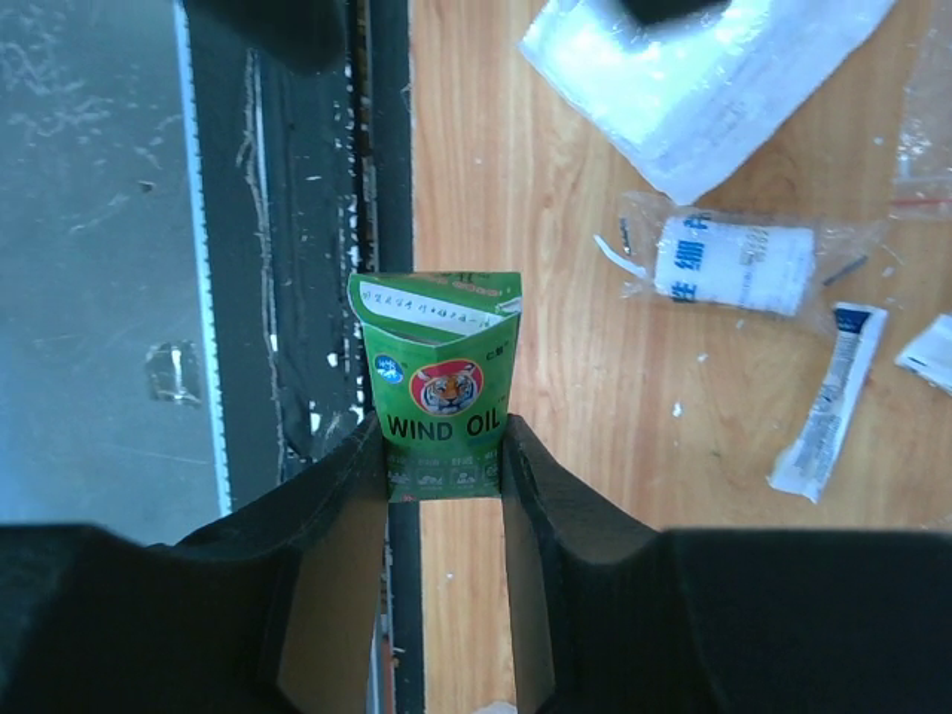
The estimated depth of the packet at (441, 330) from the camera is 108 millimetres.
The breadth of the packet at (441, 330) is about 28 millimetres.
